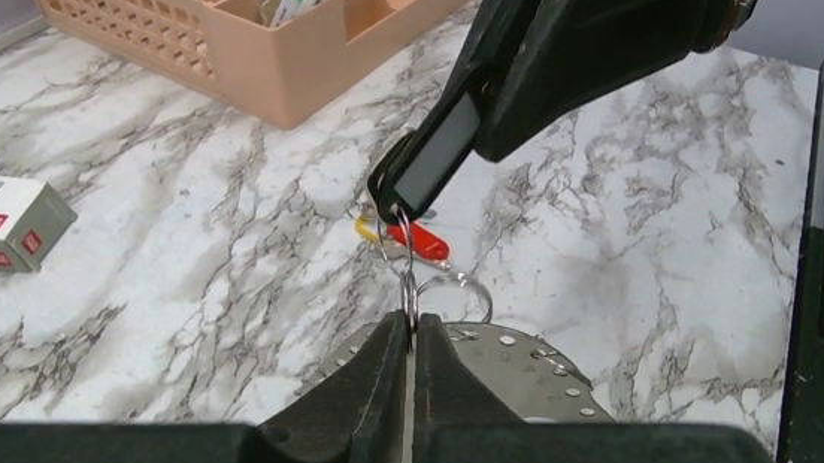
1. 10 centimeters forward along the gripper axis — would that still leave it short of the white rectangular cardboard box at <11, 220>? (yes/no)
yes
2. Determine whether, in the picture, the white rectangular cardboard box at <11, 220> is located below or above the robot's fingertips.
above
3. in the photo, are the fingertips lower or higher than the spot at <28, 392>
higher
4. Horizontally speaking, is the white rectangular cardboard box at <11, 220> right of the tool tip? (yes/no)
no
